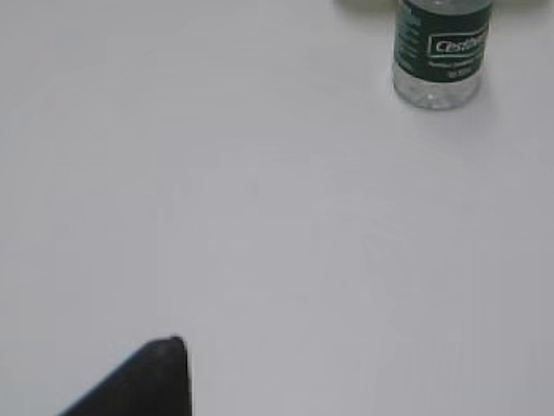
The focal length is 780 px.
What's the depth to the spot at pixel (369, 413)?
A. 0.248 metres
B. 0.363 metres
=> B
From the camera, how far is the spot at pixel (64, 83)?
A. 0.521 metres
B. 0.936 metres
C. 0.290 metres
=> A
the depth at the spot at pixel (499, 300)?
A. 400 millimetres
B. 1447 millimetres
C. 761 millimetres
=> A
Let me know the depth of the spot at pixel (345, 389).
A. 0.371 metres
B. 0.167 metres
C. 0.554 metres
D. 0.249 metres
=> A
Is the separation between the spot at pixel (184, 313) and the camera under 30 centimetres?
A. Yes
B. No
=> B
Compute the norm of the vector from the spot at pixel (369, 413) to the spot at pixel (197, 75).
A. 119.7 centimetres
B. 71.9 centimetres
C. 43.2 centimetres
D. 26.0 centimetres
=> D
